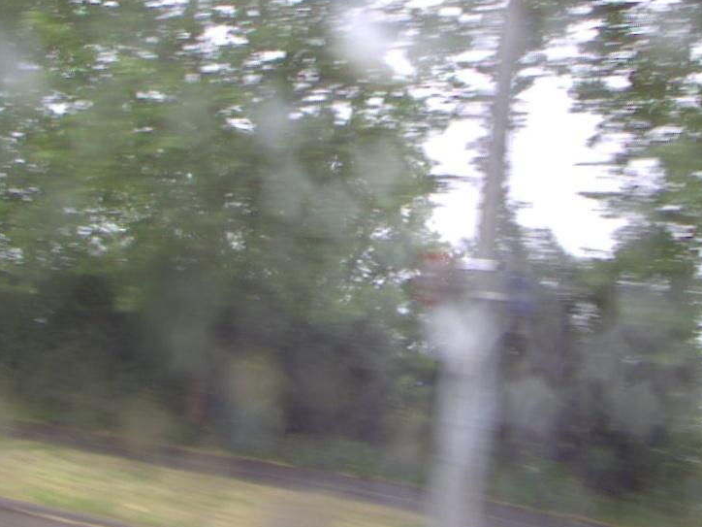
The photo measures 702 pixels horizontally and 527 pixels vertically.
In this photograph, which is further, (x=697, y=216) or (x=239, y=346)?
(x=239, y=346)

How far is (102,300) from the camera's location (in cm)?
2098

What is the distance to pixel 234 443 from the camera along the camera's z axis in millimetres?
18474

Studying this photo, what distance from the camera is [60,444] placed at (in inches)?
656

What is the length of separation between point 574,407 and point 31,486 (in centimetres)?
1110

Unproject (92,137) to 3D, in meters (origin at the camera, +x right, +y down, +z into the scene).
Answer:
(-3.53, -1.61, 13.33)

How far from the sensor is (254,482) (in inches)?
565

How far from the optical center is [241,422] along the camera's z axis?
62.2ft

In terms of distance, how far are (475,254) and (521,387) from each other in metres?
8.43

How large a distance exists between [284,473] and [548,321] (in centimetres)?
573

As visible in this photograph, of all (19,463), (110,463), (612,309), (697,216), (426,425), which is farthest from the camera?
(426,425)

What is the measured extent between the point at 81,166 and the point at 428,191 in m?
4.92

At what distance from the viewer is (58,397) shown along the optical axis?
20.4 meters

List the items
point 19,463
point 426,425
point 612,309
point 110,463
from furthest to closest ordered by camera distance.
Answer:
point 426,425
point 612,309
point 110,463
point 19,463

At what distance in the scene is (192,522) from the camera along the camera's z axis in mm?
9781

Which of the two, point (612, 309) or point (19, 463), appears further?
point (612, 309)

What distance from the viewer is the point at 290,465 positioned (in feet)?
57.5

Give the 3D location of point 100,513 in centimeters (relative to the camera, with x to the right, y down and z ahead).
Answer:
(-259, 247, 961)

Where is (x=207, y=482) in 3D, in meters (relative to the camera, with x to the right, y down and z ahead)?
(-2.09, 3.05, 13.56)

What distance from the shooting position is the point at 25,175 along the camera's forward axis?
1958cm

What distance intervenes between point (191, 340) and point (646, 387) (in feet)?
29.8

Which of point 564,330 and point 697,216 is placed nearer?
point 697,216

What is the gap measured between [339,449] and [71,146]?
6953 millimetres
